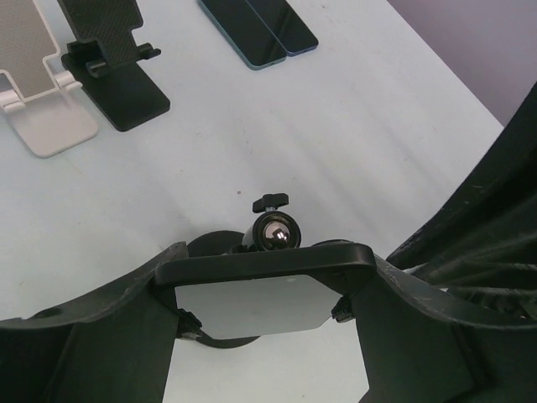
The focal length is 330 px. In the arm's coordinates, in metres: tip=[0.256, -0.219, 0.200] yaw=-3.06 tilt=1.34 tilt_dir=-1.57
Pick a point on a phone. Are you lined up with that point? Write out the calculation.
Phone: pixel (233, 17)
Spot straight below the gripper: (255, 255)
Error right in the image ≈ 0.003 m
Error up in the image ≈ 0.404 m
Image right, in the arm's axes = (cos(yaw), sin(yaw)) = (cos(-3.06), sin(-3.06)) = (-0.997, -0.082)
Image up, in the arm's axes = (-sin(yaw), cos(yaw)) = (0.082, -0.997)
Move = error right · image right + error up · image up = 0.003 · (-0.997, -0.082) + 0.404 · (0.082, -0.997) = (0.030, -0.403) m
Goal = tip + move = (0.256, -0.219) + (0.030, -0.403) = (0.286, -0.622) m
Distance to move = √(0.030² + (-0.403)²) = 0.404 m
Lined up (within 0.02 m)? 0.404 ≥ 0.02, so no
